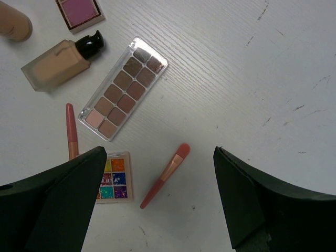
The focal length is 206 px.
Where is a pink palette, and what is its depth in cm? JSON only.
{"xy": [79, 11], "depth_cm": 24.9}
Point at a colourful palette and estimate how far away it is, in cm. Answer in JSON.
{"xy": [112, 178], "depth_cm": 28.1}
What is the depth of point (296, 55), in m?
0.255
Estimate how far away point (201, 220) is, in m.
0.291
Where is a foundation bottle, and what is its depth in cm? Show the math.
Pixel: (57, 63)
Edges: (29, 82), (102, 38)
Apparent size = sqrt((102 - 29)^2 + (82 - 38)^2) = 85 px
Real size: about 10.2 cm
Depth = focal length * real size / apparent size = 206 * 10.2 / 85 = 24.7 cm
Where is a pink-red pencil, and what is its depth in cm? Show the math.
Pixel: (162, 176)
Edges: (144, 208), (187, 144)
Apparent size = sqrt((187 - 144)^2 + (208 - 144)^2) = 77 px
Real size: about 11.0 cm
Depth = focal length * real size / apparent size = 206 * 11.0 / 77 = 29.4 cm
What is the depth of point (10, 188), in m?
0.075
